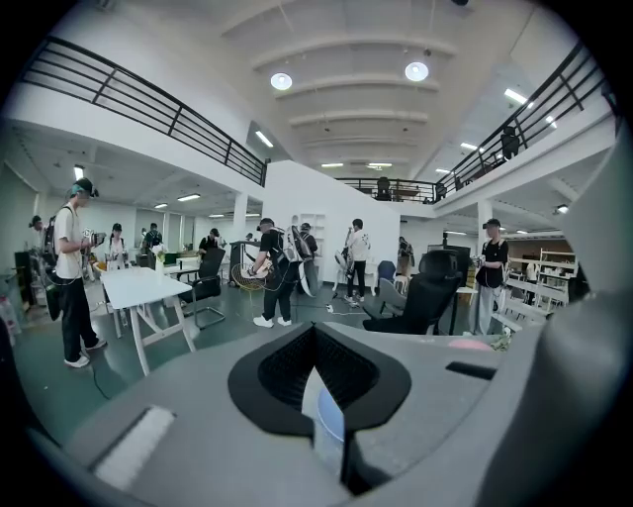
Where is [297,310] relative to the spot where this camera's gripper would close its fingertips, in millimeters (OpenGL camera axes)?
(-285, -986, -2288)

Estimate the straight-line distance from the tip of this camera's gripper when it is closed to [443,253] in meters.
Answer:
1.00

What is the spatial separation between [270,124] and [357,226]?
4.49 metres

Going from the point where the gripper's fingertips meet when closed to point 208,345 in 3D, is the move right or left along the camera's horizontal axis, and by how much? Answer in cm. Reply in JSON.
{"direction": "left", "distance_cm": 112.9}

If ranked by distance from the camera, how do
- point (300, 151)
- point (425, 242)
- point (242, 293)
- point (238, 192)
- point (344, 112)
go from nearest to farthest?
point (242, 293)
point (238, 192)
point (344, 112)
point (425, 242)
point (300, 151)

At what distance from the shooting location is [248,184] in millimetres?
3687

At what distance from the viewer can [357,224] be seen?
2.92 metres

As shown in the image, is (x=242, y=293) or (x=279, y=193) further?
(x=279, y=193)

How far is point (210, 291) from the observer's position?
160.5 cm

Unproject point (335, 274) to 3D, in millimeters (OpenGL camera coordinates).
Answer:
(583, -684, -3867)

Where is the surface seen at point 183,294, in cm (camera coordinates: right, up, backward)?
(-153.9, -54.3, -139.4)

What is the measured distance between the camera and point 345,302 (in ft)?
9.18

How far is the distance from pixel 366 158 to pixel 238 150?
580.2 centimetres

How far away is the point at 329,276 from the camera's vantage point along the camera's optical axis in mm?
3901

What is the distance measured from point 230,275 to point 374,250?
11.708ft

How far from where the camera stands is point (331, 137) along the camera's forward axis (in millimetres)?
5375

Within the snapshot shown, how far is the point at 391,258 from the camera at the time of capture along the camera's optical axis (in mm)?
3565

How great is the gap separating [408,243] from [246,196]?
5690 mm

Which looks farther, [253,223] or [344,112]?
[253,223]

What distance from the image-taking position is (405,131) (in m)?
4.30

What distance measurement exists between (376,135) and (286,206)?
475.6cm

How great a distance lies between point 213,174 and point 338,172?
6.33 metres

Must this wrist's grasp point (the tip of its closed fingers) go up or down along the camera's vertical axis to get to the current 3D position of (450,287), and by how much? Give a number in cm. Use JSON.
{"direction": "down", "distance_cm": 20.5}

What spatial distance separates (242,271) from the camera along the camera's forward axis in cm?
304.8

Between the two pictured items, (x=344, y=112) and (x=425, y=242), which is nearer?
(x=344, y=112)

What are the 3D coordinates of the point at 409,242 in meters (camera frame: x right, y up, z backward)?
(3.637, 0.254, -5.064)

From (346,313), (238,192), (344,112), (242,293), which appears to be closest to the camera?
(346,313)
